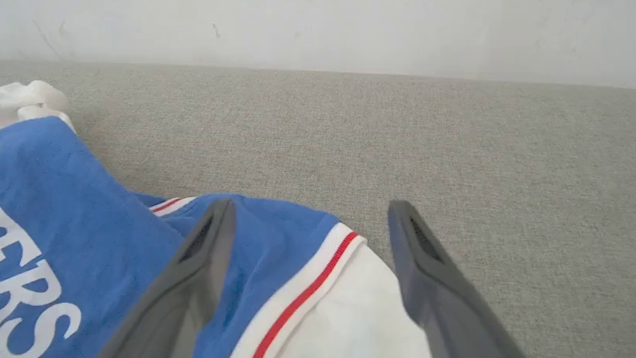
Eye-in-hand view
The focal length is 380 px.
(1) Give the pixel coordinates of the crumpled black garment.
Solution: No crumpled black garment in this image.
(2) What depth does the camera see the spot at (146,145) at? Give it in cm. Leave out the unit.
Solution: 29.4
(3) Between the garment at (14,194) and the spot at (631,18), how much farther out is the latter? Give it in cm. Leave out the unit.
Solution: 21.7
(4) How far is the spot at (454,208) from where the picture was taken? Give it in cm. Leave out the unit.
Solution: 24.2
